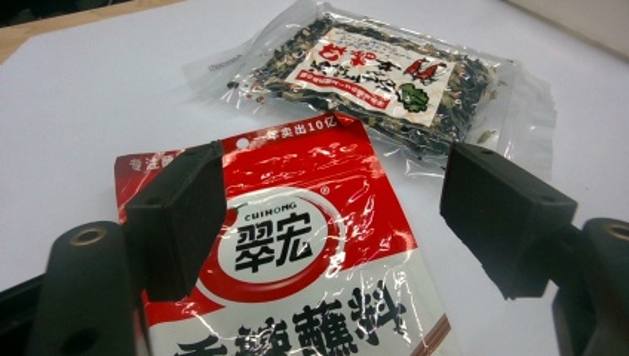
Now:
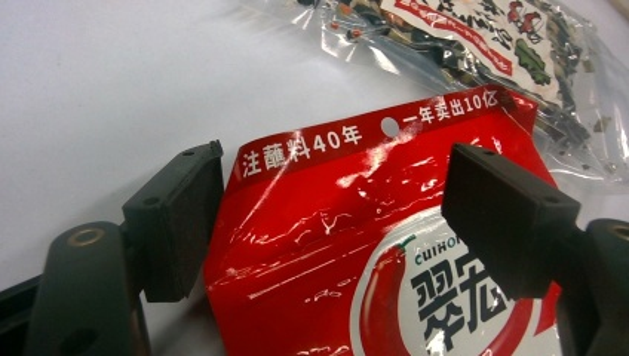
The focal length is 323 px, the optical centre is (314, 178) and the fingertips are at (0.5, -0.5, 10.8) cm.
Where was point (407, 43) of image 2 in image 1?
[293, 99]
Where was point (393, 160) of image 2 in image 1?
[240, 161]
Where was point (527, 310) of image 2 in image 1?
[329, 258]
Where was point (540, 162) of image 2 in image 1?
[372, 158]
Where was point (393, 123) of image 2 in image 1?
[245, 141]
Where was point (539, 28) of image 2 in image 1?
[441, 74]
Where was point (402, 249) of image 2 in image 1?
[236, 210]
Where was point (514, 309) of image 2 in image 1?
[318, 256]
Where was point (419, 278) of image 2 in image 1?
[244, 228]
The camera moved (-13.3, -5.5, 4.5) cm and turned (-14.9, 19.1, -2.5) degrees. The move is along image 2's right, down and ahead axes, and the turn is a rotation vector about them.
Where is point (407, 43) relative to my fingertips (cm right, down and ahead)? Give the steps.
Same point in image 1: (293, 99)
Lens distortion: small
Corrected for the turn = (293, 99) rotated by (14.9, -19.1, 2.5) degrees = (175, -15)
Shift in x = 175 - 407 = -232 px
Pixels from centre = 175 - 314 = -139 px
Depth = (focal length * move right - pixels from centre * move ahead) / shift = (323 * (-13.3) - (-139) * 4.5) / (-232) = (-4295.9 - (-625.5)) / (-232) = -3670.4 / (-232) = 15.8 cm
Right of the camera = (x - centre x) * depth / focal length = (407 - 314) * 15.8 / 323 = 4.5 cm
Down from the camera = (y - centre y) * depth / focal length = (43 - 178) * 15.8 / 323 = -6.6 cm
From the fingertips = (right, down, depth) - fingertips = (4.5, -6.6, 15.8) - (0.5, -0.5, 10.8) = (4.0, -6.1, 5.0) cm
Between the fingers? no
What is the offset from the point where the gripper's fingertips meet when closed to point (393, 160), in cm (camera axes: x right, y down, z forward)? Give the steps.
Same point in image 1: (240, 161)
Lens distortion: small
Corrected for the turn = (240, 161) rotated by (14.9, -19.1, 2.5) degrees = (106, 56)
Shift in x = 106 - 393 = -287 px
Pixels from centre = 106 - 314 = -208 px
Depth = (focal length * move right - pixels from centre * move ahead) / shift = (323 * (-13.3) - (-208) * 4.5) / (-287) = (-4295.9 - (-936)) / (-287) = -3359.9 / (-287) = 11.7 cm
Right of the camera = (x - centre x) * depth / focal length = (393 - 314) * 11.7 / 323 = 2.9 cm
Down from the camera = (y - centre y) * depth / focal length = (160 - 178) * 11.7 / 323 = -0.7 cm
From the fingertips = (right, down, depth) - fingertips = (2.9, -0.7, 11.7) - (0.5, -0.5, 10.8) = (2.4, -0.2, 0.9) cm
Between the fingers? maybe
